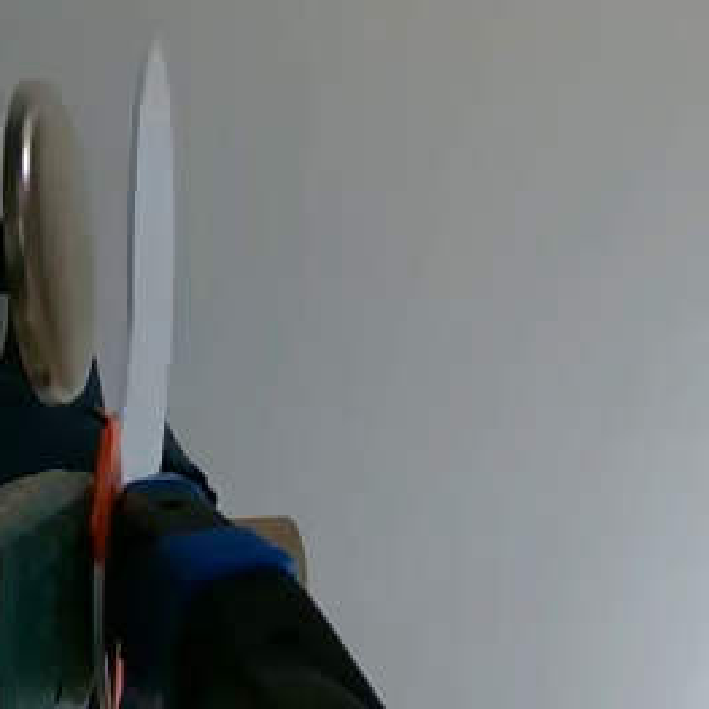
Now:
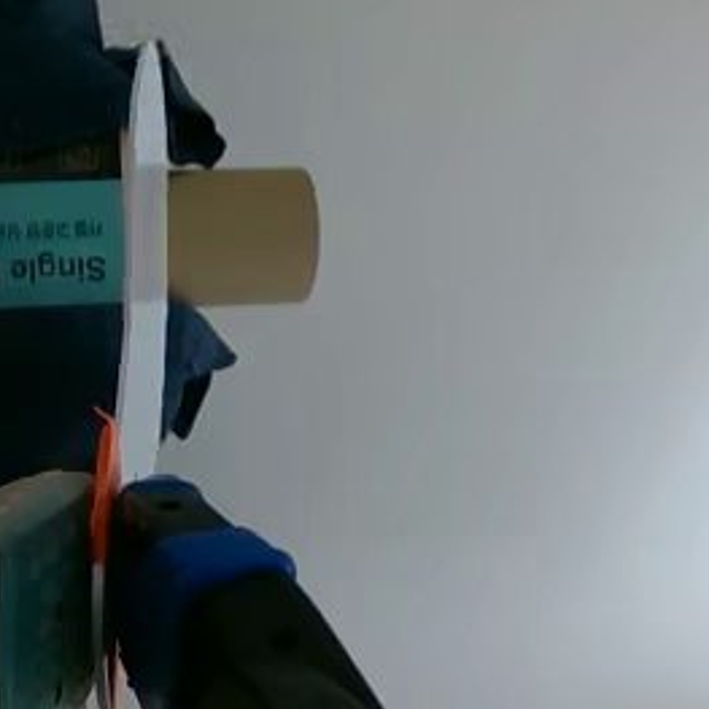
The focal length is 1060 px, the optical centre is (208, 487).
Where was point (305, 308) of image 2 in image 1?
hidden
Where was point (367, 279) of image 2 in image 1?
[361, 604]
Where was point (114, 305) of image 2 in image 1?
hidden
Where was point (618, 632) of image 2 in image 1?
out of view
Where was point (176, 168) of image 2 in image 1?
hidden
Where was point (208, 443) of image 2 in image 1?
out of view
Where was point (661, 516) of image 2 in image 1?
out of view
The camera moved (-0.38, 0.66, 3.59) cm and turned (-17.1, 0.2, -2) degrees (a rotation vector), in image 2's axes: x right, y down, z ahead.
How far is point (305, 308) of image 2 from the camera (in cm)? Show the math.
In image 1: hidden, so can't triangulate
Depth by eye ≈ 121.5 cm
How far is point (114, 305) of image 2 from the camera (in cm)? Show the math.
In image 1: hidden, so can't triangulate
Depth by eye ≈ 56.1 cm
